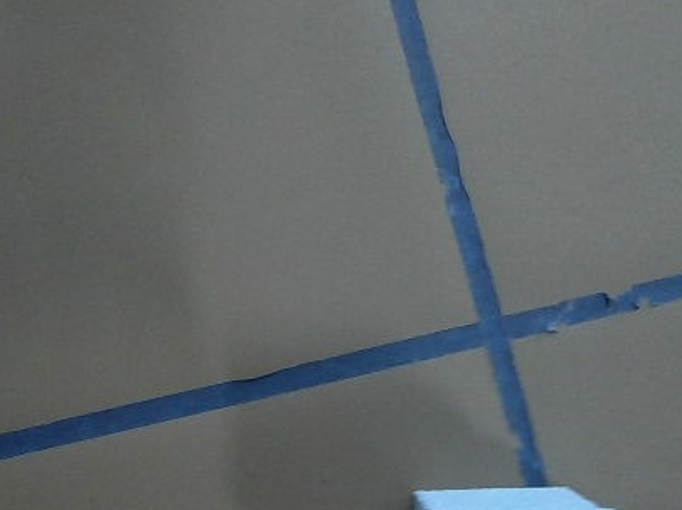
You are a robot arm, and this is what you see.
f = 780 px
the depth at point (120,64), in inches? The camera is 12.2 inches from point (120,64).
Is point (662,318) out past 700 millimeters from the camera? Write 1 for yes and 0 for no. 0
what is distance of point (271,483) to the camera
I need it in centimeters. It's roughly 30.2 centimeters from the lens.
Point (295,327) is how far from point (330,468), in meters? My estimate is 0.057 meters.
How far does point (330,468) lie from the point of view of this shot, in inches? Estimated at 12.0 inches.
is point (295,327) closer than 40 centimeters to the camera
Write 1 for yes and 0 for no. 1
